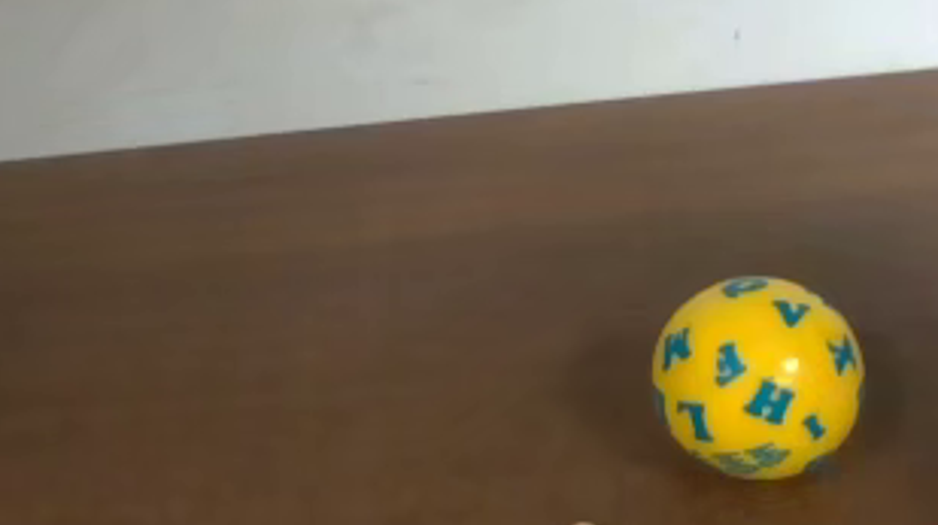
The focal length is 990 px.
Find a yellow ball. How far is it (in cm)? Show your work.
Location: (754, 368)
Edge pixels: (654, 377), (863, 377)
Size in pixels = 863 - 654 = 209 px
Real size ~ 6.7 cm
Distance = focal length * real size / size in pixels = 990 * 6.7 / 209 = 31.7 cm
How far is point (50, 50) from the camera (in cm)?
63.2
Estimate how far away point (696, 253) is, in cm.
46.7
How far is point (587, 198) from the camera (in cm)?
52.7
